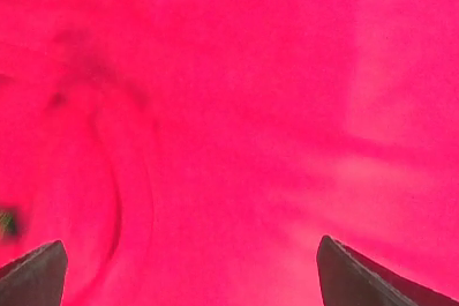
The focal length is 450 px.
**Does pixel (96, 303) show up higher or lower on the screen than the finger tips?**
Lower.

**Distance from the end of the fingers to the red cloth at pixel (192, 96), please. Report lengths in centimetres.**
About 11.2 cm.

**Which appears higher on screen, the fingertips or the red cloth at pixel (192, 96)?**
The red cloth at pixel (192, 96).

